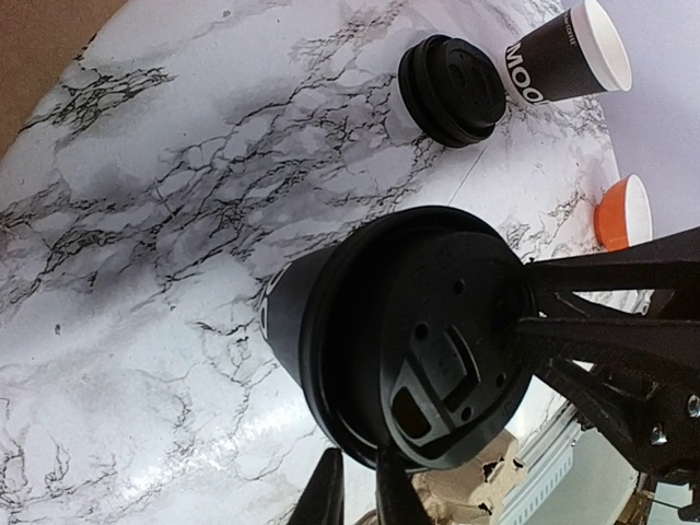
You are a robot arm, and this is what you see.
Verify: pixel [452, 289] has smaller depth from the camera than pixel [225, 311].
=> yes
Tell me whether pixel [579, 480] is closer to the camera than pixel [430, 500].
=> no
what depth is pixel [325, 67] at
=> The camera is 21.2 cm from pixel [325, 67].
